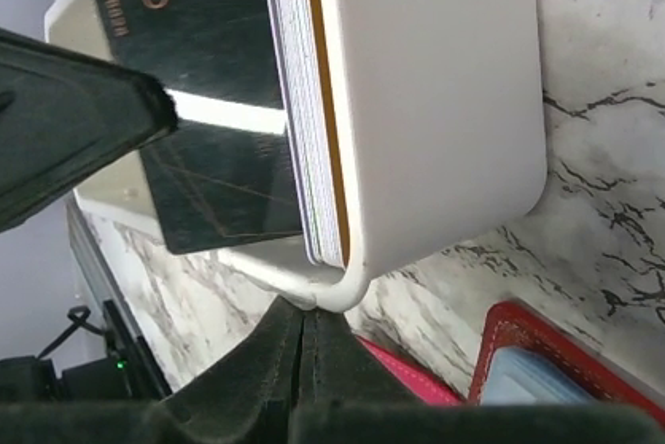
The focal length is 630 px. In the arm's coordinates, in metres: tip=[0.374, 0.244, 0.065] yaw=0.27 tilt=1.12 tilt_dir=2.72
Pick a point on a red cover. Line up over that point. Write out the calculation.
Red cover: pixel (513, 323)
Going straight down, the gripper lands at: (463, 256)
Offset right in the image ≈ 0.022 m
Offset up in the image ≈ -0.012 m
Image right, in the arm's axes = (cos(yaw), sin(yaw)) = (cos(0.27), sin(0.27)) = (0.964, 0.267)
Image up, in the arm's axes = (-sin(yaw), cos(yaw)) = (-0.267, 0.964)
Move = offset right × image right + offset up × image up = 0.022 × (0.964, 0.267) + (-0.012) × (-0.267, 0.964) = (0.024, -0.006) m
New position = tip + move = (0.374, 0.244) + (0.024, -0.006) = (0.398, 0.238) m
Length of the move = √(0.024² + (-0.006)²) = 0.025 m
Lined up before the move (within 0.02 m)? 0.025 ≥ 0.02, so no
